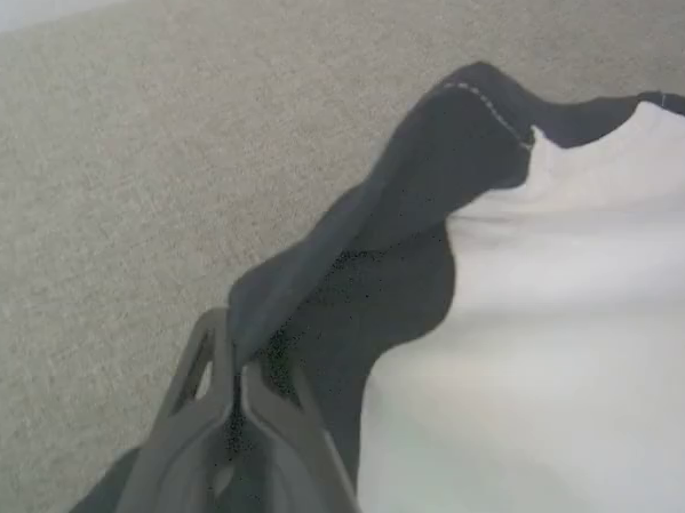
Relative to the camera, the spot at pixel (x=614, y=72) is deeper than the spot at pixel (x=17, y=288) by 4.5 inches.
The image puts the spot at pixel (x=4, y=467) at a depth of 5.8 inches.
The distance from the camera to the spot at pixel (x=44, y=95) exceeds that to the spot at pixel (x=104, y=210) by 1.4 inches.
The range from the camera to the spot at pixel (x=283, y=95) is 9.8 inches.
The spot at pixel (x=251, y=63) lies at roughly 10.3 inches from the camera.
The real-world distance between the spot at pixel (x=283, y=95) and the spot at pixel (x=251, y=63) is approximately 1.1 inches.
